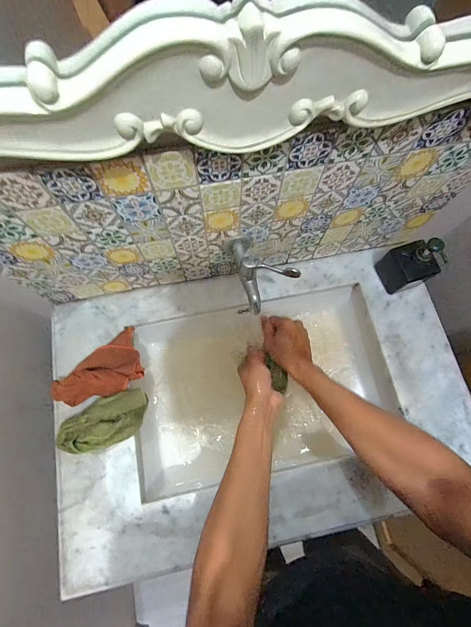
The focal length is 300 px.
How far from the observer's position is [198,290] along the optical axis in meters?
0.558

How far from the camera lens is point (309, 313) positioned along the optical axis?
2.196ft

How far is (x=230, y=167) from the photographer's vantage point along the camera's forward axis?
307mm

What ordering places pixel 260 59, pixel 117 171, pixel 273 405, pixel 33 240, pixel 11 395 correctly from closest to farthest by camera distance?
pixel 260 59, pixel 117 171, pixel 33 240, pixel 273 405, pixel 11 395

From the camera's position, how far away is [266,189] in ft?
1.161

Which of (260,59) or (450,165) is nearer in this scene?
(260,59)

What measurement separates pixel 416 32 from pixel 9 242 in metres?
0.446

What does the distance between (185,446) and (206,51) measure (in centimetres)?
60.7

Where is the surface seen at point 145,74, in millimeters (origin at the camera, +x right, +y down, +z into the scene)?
(-60, -158, 195)

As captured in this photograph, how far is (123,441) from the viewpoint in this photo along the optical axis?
1.584ft

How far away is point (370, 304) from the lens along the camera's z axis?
55.5 cm

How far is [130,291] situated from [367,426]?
450 millimetres

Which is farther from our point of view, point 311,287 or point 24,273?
point 311,287

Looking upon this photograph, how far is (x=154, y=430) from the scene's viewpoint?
0.606m

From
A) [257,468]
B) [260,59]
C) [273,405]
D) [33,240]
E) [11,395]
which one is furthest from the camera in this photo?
[11,395]

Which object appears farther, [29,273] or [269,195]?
[29,273]

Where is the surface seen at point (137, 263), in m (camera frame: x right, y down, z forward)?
(-0.155, -0.080, 0.467)

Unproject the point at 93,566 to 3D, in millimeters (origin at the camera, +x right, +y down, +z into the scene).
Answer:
(-210, 377, 439)

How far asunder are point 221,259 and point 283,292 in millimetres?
137

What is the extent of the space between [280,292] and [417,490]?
350 mm

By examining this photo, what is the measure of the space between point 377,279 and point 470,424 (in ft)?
0.945

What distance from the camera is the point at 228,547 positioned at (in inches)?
13.17

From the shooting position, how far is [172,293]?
1.843ft
